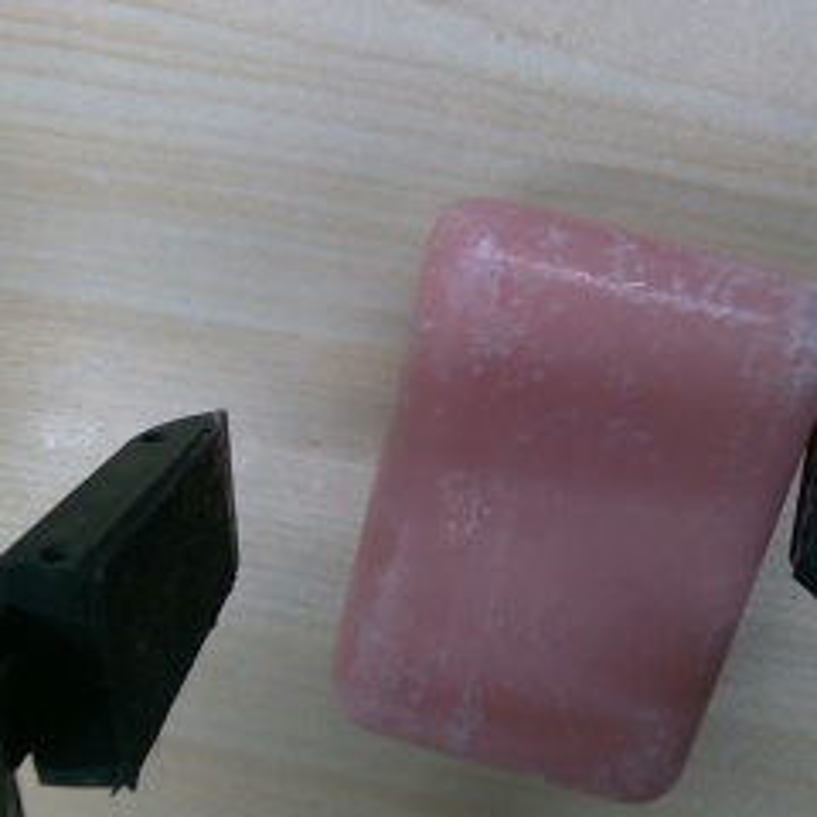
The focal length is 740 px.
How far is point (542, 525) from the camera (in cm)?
9.5
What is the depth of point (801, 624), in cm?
12.4
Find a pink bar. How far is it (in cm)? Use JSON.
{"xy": [621, 362], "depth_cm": 8.9}
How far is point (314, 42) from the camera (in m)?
0.11
